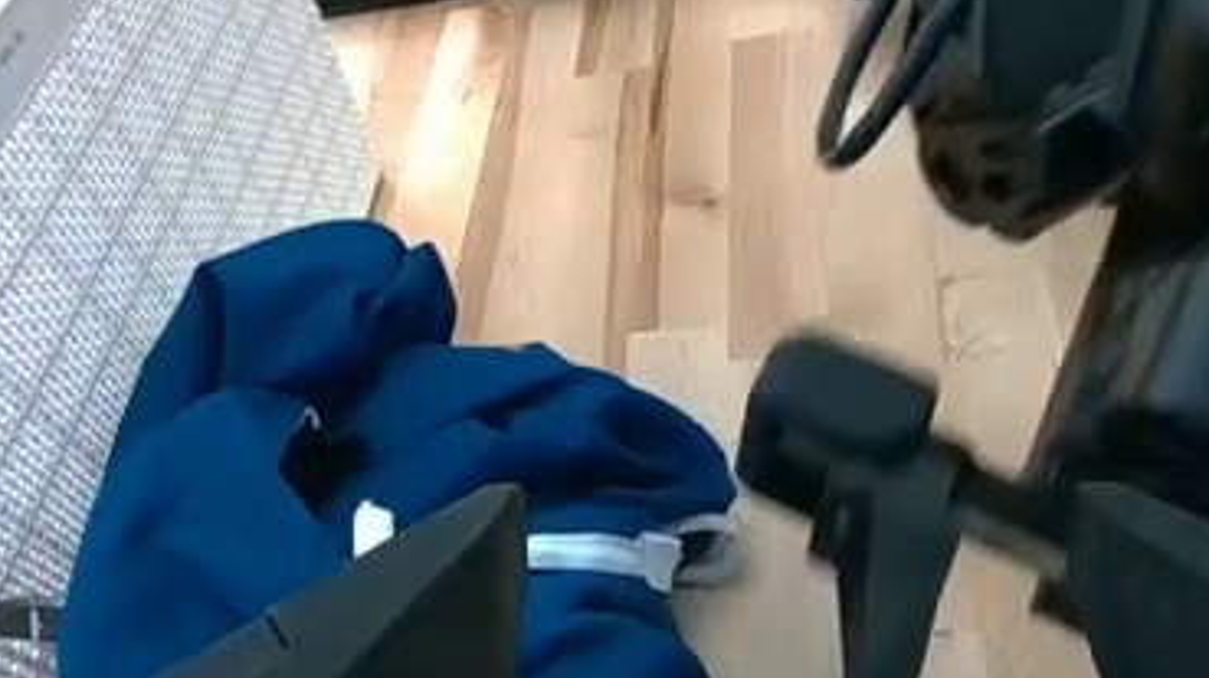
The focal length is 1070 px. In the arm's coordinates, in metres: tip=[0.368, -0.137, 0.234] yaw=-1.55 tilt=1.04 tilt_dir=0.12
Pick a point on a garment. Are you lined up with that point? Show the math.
Garment: pixel (430, 433)
Spot straight below the gripper: below the picture
Error right in the picture ≈ -0.128 m
Error up in the picture ≈ 0.134 m
Picture right, in the arm's axes = (cos(yaw), sin(yaw)) = (cos(-1.55), sin(-1.55)) = (0.021, -1.000)
Picture up, in the arm's axes = (-sin(yaw), cos(yaw)) = (1.000, 0.021)
Move = error right · picture right + error up · picture up = -0.128 · (0.021, -1.000) + 0.134 · (1.000, 0.021) = (0.131, 0.131) m
Target = tip + move = (0.368, -0.137) + (0.131, 0.131) = (0.499, -0.006) m
Length of the move = √(0.131² + 0.131²) = 0.185 m
Lined up (within 0.02 m)? 0.185 ≥ 0.02, so no
